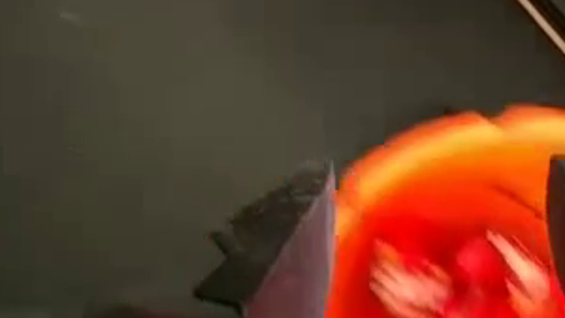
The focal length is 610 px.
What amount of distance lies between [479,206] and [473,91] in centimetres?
7.0

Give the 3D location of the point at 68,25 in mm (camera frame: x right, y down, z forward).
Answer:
(-116, -75, 353)

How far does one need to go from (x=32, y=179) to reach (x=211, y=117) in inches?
3.68

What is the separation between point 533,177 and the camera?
247 millimetres

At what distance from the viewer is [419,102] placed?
340 millimetres

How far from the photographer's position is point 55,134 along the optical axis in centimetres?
34.1

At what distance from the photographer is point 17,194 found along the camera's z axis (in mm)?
336

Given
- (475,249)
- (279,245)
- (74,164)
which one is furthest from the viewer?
(74,164)

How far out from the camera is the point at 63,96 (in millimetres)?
345

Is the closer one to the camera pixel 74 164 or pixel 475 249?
pixel 475 249

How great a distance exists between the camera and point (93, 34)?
0.35 metres

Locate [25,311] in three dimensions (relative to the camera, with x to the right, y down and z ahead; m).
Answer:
(-0.121, 0.072, 0.325)

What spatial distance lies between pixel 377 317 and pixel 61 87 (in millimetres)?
206

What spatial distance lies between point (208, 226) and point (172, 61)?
0.306 feet

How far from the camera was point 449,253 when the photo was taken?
31.5 centimetres

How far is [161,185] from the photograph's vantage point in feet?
1.10

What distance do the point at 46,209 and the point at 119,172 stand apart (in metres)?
0.04

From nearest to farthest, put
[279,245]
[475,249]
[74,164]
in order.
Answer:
1. [279,245]
2. [475,249]
3. [74,164]

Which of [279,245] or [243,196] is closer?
[279,245]

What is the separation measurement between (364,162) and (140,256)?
12.4 cm

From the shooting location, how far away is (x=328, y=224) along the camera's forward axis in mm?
94

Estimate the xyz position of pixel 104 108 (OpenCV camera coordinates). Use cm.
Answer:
(-9.3, -2.8, 34.4)
